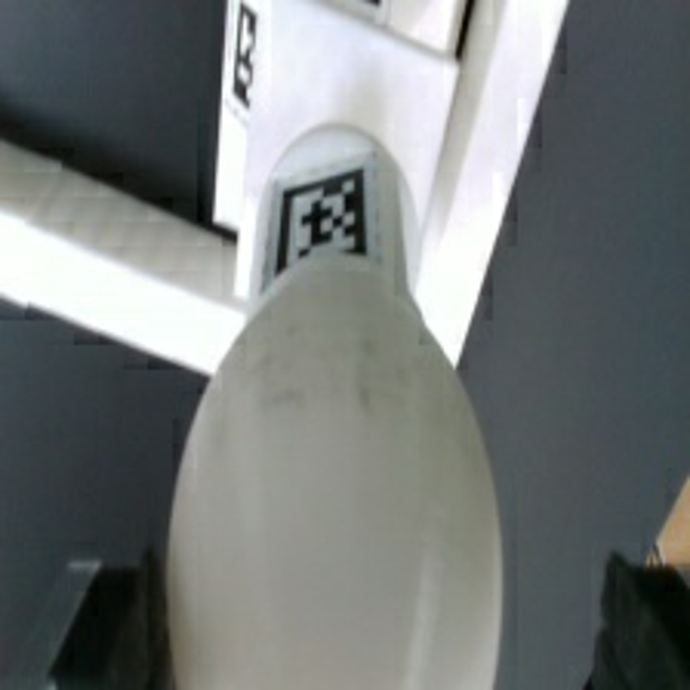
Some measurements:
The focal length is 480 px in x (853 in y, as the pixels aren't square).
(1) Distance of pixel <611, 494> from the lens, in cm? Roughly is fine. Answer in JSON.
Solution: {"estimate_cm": 28}
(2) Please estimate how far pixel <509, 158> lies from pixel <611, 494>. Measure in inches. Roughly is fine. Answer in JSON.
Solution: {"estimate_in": 6}
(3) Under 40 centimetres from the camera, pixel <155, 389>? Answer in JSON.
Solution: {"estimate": true}
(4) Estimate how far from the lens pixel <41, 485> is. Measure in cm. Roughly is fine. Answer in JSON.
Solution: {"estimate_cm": 26}
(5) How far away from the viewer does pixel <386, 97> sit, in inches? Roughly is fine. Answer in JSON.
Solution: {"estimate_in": 5}
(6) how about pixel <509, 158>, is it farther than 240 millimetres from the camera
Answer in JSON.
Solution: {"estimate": false}
